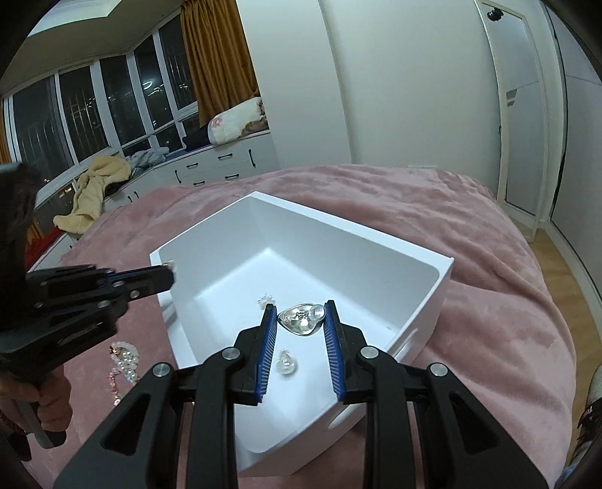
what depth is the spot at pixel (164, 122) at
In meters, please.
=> Depth: 2.081 m.
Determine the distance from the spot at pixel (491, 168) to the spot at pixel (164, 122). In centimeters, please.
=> Roughly 310.5 cm in a straight line.
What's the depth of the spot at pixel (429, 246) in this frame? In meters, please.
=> Maybe 0.255 m.
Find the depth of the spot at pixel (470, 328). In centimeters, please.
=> It's roughly 16.5 cm from the lens.
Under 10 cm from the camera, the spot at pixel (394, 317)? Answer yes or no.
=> no
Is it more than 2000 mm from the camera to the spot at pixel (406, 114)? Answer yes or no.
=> no
